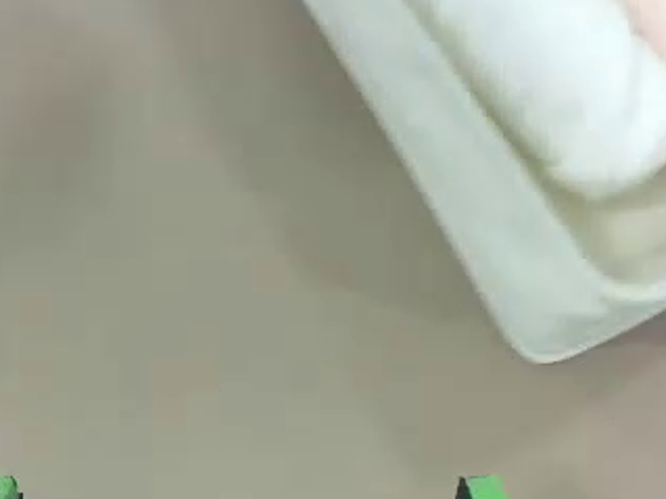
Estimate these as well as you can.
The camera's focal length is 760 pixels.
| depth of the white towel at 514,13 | 13.6 inches |
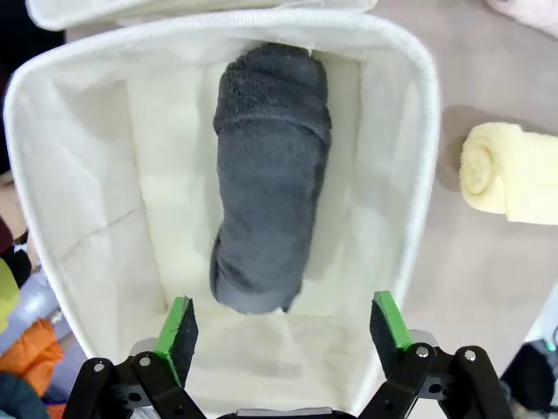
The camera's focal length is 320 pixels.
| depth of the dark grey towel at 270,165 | 7.6 inches |
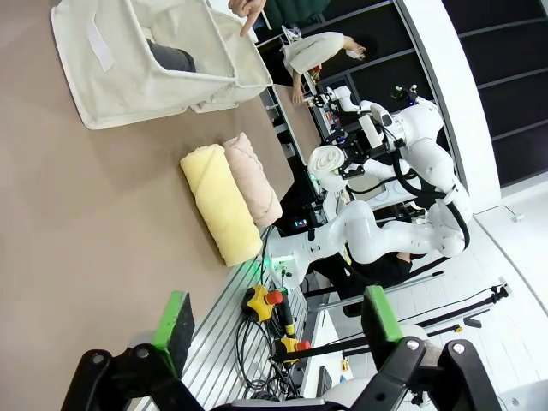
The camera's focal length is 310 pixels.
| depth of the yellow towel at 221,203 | 20.4 inches |
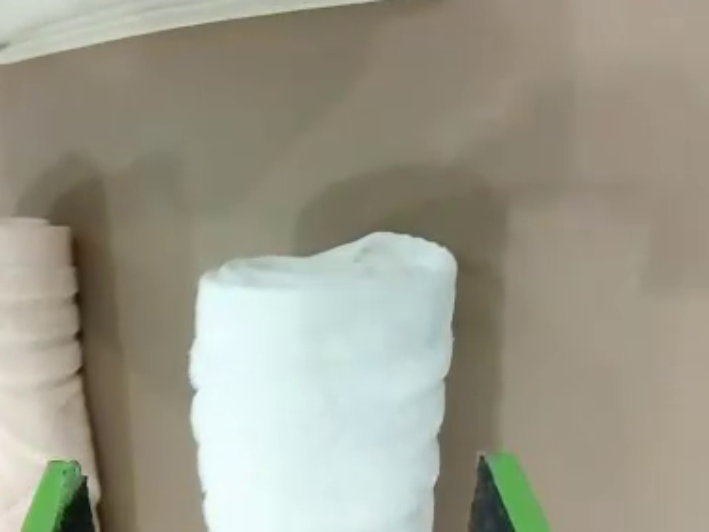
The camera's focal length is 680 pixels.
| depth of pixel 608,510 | 9.0 inches |
